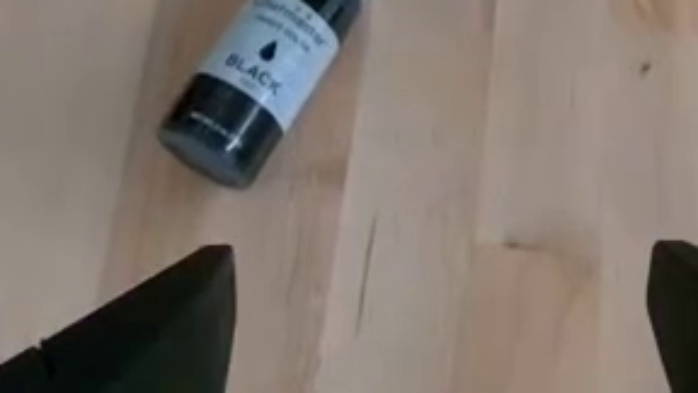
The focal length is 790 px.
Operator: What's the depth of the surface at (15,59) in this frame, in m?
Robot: 0.281 m
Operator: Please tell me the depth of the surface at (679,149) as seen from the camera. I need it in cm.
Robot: 27.7 cm
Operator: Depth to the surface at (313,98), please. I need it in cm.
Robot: 28.0 cm
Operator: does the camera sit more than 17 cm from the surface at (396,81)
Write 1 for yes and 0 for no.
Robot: 1
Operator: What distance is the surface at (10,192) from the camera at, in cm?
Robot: 26.7 cm
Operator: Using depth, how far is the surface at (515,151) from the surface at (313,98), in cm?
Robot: 7.4 cm
